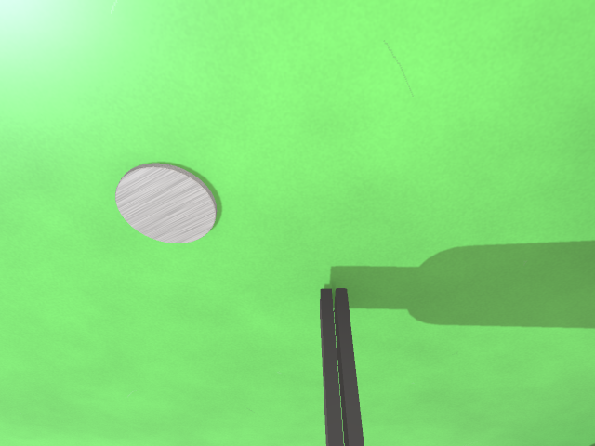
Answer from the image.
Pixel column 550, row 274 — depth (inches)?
around 4.5 in
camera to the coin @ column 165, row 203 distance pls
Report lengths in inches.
around 3.9 in
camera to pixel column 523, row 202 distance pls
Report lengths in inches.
around 3.9 in
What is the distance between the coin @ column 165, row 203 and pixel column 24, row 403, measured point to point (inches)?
around 6.0 in
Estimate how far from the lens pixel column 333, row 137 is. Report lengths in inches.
around 3.5 in
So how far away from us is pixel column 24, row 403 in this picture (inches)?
around 7.3 in
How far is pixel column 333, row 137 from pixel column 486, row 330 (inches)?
around 3.5 in
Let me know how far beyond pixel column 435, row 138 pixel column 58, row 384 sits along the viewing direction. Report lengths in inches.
around 3.3 in
